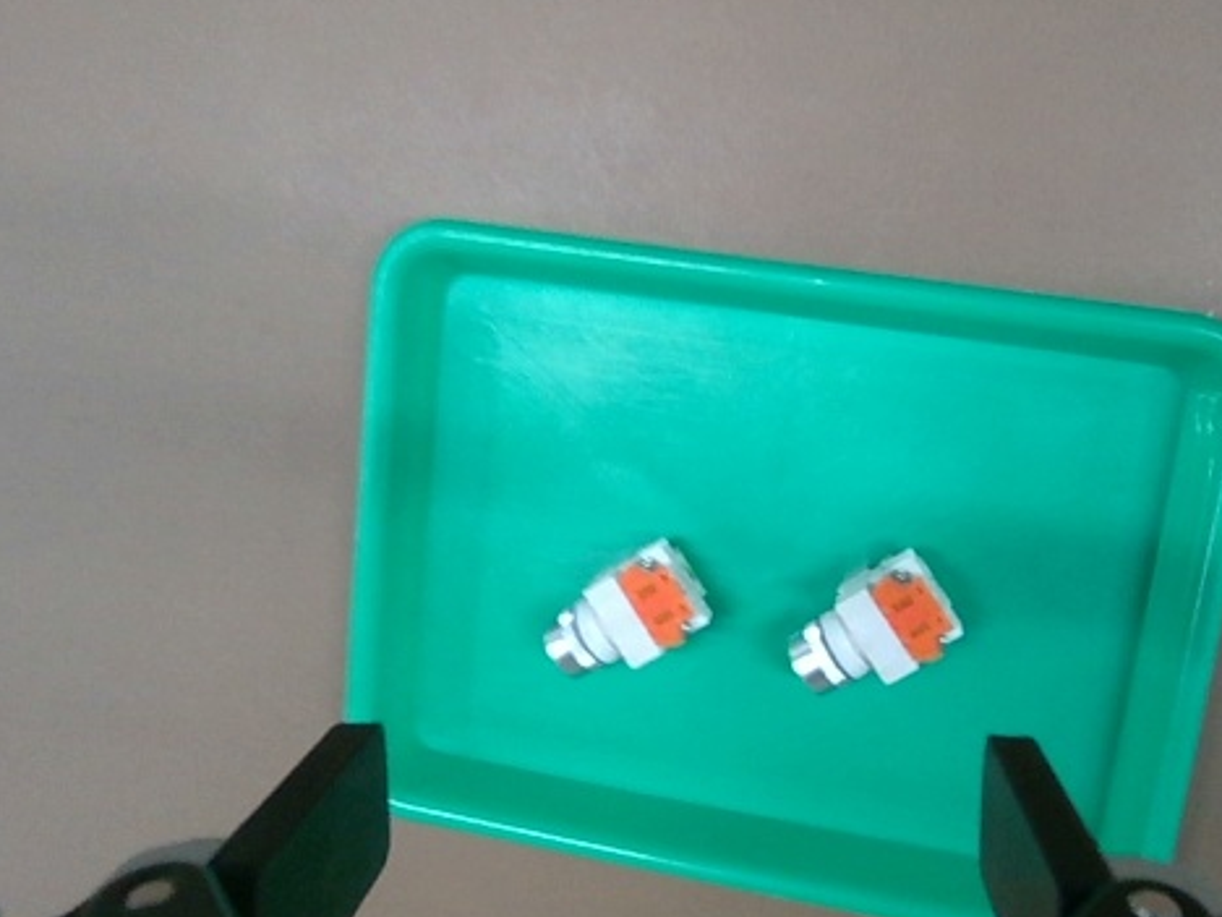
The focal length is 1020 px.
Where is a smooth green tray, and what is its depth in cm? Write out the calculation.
Position in the image: (768, 346)
Edges: (356, 535), (1219, 642)
Span in the image = sqrt((1219 - 356)**2 + (642 - 535)**2) = 870 px
True span ~ 34.0 cm
Depth = focal length * true span / span in the image = 1020 * 34.0 / 870 = 39.9 cm
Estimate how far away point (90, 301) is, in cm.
44.1
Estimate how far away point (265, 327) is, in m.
0.431
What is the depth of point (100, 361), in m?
0.444
